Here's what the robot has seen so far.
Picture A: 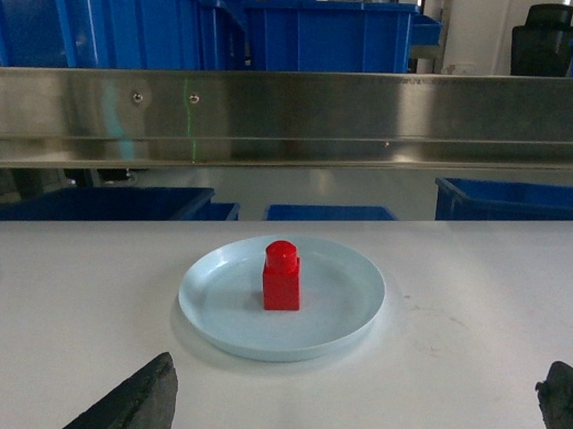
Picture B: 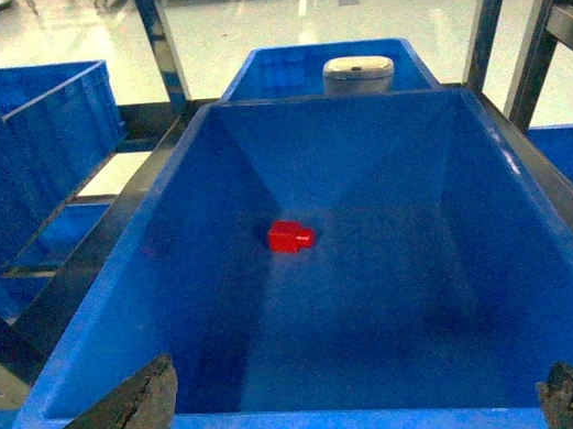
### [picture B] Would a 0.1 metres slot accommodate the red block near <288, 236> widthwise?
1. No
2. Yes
2

